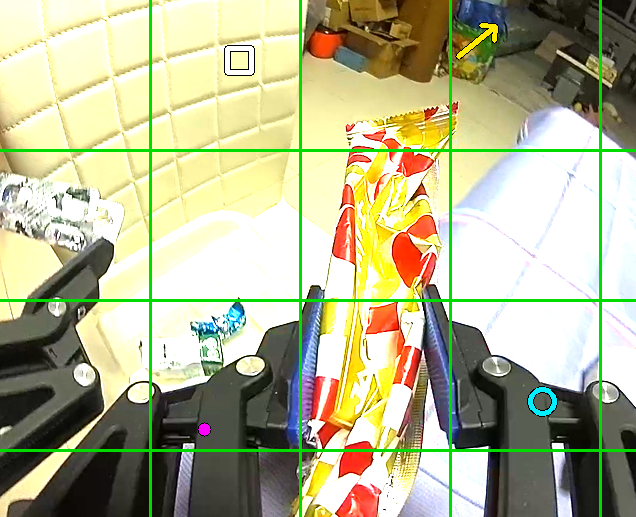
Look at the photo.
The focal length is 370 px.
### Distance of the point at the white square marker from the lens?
That's 15.0in.

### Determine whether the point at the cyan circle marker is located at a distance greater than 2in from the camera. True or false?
True

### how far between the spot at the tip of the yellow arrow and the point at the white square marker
Around 93.9in.

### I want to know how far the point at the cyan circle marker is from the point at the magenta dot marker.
Somewhere around 2.7in.

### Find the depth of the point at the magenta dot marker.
Around 2.5in.

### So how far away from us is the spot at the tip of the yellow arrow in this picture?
It's 74.8in away.

